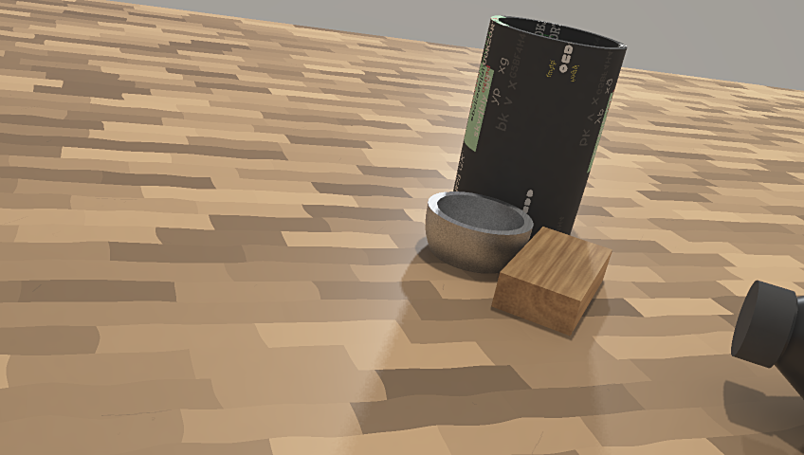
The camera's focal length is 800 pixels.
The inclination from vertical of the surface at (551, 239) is 90 degrees.
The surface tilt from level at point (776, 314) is 49 degrees.
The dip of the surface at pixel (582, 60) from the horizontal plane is 90 degrees.
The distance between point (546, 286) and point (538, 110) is 4 in.
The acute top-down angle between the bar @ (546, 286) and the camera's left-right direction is 65 degrees.
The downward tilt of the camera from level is 22 degrees.
